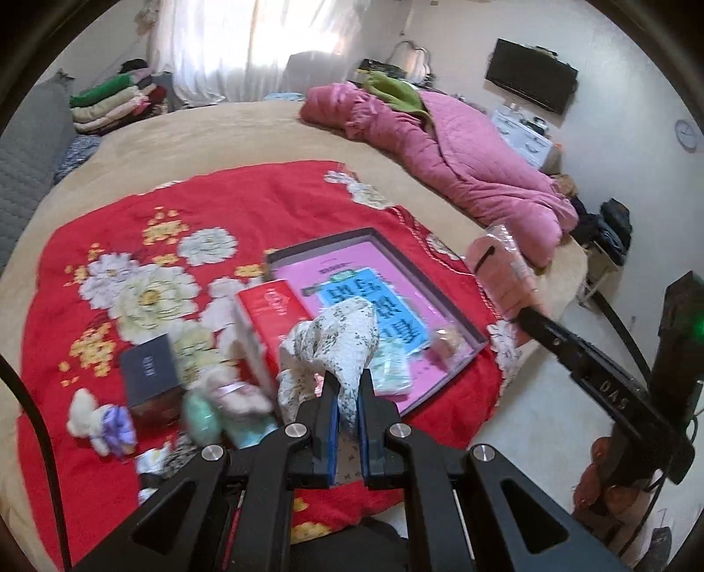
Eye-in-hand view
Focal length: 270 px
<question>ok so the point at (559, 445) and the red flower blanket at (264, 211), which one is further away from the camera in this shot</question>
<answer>The point at (559, 445)</answer>
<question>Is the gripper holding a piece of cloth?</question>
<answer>Yes, a patterned white cloth is held between its jaws.</answer>
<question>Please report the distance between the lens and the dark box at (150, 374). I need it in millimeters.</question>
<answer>About 224mm</answer>
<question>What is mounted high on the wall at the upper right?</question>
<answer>A black flat-screen TV</answer>
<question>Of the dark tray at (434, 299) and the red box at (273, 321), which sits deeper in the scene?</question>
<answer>The dark tray</answer>
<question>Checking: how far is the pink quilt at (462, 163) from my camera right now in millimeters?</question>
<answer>About 719mm</answer>
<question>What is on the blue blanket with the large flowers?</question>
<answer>The flowered blanket is red, not blue; it has a tray, boxes and small soft items on it.</answer>
